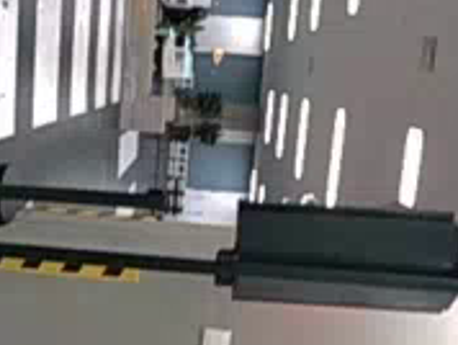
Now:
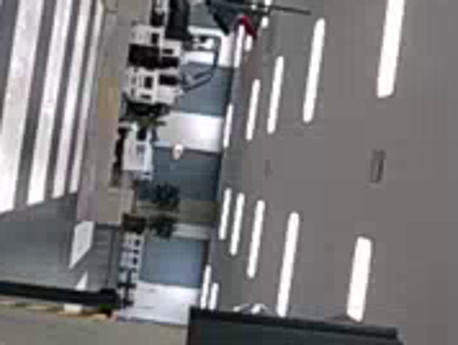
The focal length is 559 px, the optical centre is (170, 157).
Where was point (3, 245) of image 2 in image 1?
[51, 156]
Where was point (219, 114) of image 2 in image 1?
[259, 15]
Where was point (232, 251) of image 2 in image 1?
[278, 153]
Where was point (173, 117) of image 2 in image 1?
[211, 21]
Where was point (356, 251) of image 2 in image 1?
[407, 143]
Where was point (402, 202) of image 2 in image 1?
[457, 88]
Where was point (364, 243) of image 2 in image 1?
[414, 134]
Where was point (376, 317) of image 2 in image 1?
[430, 205]
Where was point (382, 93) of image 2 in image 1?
out of view
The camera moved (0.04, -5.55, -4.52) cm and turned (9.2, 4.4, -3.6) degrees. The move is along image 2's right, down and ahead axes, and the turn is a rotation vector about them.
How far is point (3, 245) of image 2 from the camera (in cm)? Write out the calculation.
Same point in image 1: (51, 156)
Lens distortion: small
Corrected for the turn = (51, 156) rotated by (-9.2, -4.4, 3.6) degrees = (1, 238)
Parallax in y = 238 − 245 = -7 px, too small to triangulate
Estimated depth ≈ 378.9 cm
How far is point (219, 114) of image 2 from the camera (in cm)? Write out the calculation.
Same point in image 1: (259, 15)
Lens distortion: small
Corrected for the turn = (259, 15) rotated by (-9.2, -4.4, 3.6) degrees = (219, 113)
Parallax in y = 113 − 114 = -1 px, too small to triangulate
Estimated depth ≈ 1154.6 cm
